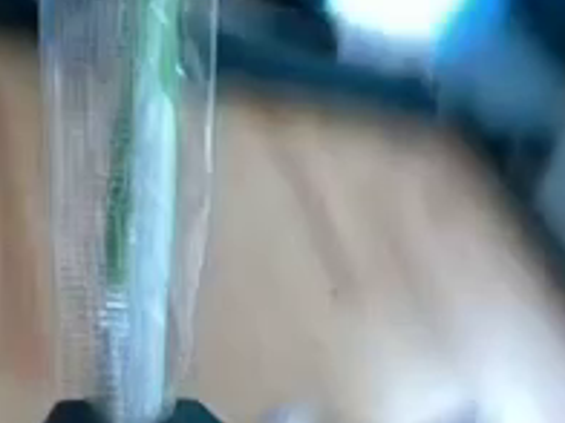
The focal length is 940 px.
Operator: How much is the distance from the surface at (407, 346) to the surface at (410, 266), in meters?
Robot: The distance is about 0.082 meters.
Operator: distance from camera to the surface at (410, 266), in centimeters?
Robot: About 66.6 centimeters from the camera.
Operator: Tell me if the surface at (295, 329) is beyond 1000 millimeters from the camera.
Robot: nope
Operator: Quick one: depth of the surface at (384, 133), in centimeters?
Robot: Roughly 78.5 centimeters.
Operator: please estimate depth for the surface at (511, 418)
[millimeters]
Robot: That's 598 millimeters.
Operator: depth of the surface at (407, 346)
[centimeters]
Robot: Approximately 59.9 centimeters.
